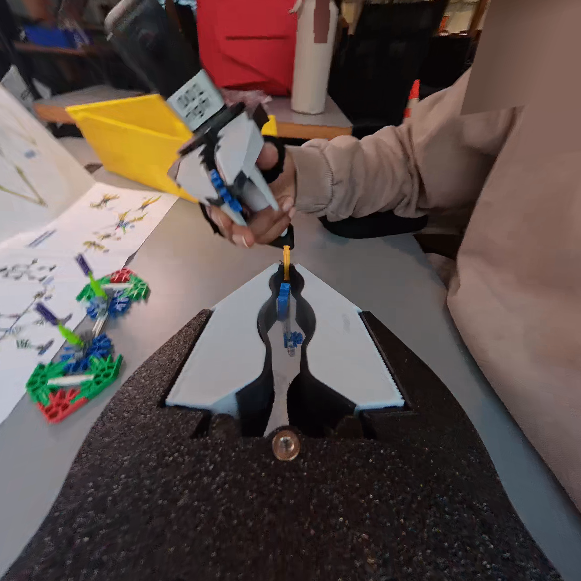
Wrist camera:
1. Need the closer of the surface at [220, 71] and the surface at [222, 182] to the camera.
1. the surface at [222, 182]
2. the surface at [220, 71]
1
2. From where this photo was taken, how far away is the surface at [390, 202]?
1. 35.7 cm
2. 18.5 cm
1
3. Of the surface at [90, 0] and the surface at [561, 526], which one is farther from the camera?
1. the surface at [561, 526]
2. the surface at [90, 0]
2
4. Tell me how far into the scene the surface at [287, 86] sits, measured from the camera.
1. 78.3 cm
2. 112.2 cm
1
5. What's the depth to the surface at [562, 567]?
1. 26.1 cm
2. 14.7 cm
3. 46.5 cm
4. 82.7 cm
2
